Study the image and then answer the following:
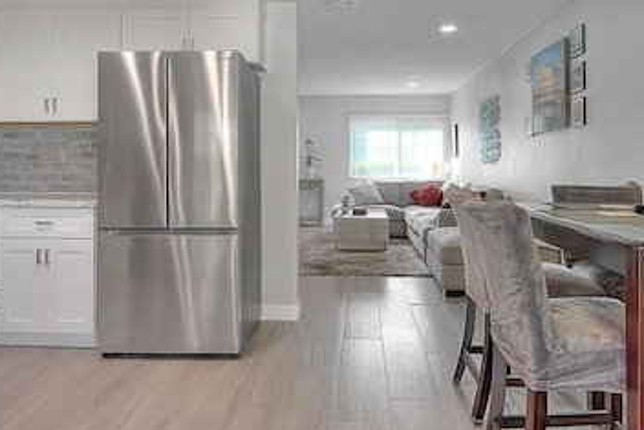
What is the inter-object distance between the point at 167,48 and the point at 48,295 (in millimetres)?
1717

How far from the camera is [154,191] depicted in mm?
3053

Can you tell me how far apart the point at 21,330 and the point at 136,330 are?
2.61ft

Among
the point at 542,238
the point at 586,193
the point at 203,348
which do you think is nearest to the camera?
the point at 542,238

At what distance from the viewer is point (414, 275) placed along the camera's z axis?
527cm

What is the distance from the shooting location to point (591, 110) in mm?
3718

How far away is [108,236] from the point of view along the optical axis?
3.09 meters

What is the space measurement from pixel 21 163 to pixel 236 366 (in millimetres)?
2211

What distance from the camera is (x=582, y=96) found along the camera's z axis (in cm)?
386

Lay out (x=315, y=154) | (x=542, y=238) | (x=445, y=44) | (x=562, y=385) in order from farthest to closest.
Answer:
(x=315, y=154) > (x=445, y=44) > (x=542, y=238) > (x=562, y=385)

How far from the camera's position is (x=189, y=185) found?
3048 millimetres

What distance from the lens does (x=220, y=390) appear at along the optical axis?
271 cm

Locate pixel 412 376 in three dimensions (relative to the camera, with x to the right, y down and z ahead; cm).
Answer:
(48, 84, 287)

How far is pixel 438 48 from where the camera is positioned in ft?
18.7

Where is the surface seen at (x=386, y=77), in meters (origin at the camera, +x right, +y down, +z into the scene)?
(0.98, -2.07, 7.56)

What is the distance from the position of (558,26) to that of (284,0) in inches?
93.7

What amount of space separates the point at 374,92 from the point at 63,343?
7063 millimetres

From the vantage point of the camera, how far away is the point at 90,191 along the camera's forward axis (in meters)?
3.78

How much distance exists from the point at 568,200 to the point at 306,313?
210cm

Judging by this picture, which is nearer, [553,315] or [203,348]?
[553,315]

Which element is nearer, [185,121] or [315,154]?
[185,121]

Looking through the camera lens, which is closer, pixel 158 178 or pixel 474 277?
pixel 474 277

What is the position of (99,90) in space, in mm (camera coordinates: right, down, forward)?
(-1308, -739, 2994)
